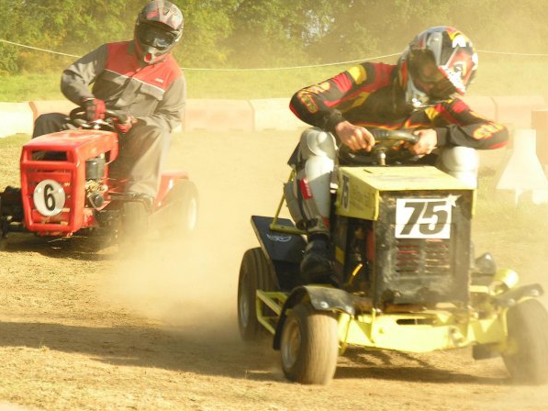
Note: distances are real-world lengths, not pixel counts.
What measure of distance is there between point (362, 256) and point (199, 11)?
1886 inches

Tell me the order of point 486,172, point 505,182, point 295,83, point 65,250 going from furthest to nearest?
point 295,83
point 486,172
point 505,182
point 65,250

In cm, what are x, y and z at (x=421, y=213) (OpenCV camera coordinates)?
(69, 4, 1075)

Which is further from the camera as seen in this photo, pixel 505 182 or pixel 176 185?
pixel 505 182

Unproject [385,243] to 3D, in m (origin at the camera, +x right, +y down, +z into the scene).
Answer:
(0.52, 0.18, 10.70)

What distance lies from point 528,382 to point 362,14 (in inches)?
2184

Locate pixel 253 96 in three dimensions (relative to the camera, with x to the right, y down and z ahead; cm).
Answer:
(-39, -212, 4473)

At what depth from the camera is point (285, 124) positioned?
39067 mm

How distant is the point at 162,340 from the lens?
43.6ft

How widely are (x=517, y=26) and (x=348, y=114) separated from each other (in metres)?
52.1

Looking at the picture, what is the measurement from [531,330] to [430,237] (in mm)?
650

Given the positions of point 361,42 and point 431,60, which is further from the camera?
point 361,42

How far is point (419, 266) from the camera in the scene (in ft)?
35.5

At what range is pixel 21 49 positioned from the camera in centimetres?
5265

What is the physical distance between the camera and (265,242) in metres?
13.0

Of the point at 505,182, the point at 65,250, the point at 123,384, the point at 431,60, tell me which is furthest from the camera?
the point at 505,182

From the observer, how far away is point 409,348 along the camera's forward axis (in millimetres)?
10746

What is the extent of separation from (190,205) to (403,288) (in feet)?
33.6

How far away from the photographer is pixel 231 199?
1029 inches

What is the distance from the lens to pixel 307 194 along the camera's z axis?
38.6ft

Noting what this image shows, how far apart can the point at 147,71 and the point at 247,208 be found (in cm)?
557

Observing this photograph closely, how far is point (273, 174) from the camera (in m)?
29.7

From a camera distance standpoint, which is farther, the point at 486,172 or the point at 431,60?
the point at 486,172
